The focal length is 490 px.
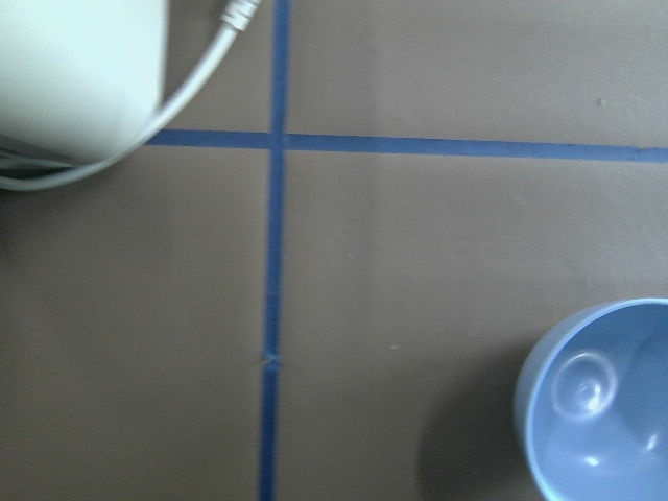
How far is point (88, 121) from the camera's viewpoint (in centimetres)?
21.0

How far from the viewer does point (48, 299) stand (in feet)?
0.949

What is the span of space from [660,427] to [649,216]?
13.5cm

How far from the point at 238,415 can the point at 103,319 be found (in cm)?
10.0

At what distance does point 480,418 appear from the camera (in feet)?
1.029

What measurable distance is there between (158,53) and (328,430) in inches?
9.54

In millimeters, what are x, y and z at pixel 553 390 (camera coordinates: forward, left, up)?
(305, -138, -87)

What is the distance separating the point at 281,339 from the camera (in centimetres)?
30.1

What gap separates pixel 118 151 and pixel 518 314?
25.9cm

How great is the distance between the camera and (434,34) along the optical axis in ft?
0.993

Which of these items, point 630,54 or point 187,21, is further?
point 630,54

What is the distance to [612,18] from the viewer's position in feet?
1.022

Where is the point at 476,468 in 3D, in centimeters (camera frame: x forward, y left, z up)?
(31.4, -9.2, -13.9)

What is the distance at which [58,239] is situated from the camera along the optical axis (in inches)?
11.36

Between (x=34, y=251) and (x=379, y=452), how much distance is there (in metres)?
0.244

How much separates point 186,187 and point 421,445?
21.9 cm

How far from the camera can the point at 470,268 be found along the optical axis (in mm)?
310

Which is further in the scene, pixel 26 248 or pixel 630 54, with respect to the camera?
pixel 630 54

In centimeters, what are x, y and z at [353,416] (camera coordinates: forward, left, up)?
(30.7, -1.2, -10.3)

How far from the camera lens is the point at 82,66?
0.181 m
